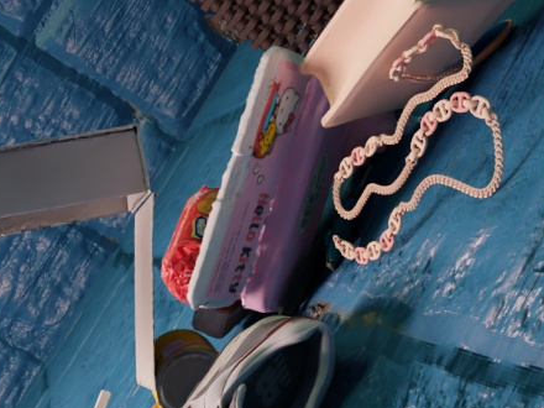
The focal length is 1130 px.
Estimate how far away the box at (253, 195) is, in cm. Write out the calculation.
Opposite edges: (299, 55), (216, 309)
Physical span ≈ 20.4 cm
Span in the image = sqrt((299 - 216)^2 + (309 - 55)^2) = 267 px
Depth = focal length * physical span / span in the image = 1130 * 20.4 / 267 = 86.3 cm
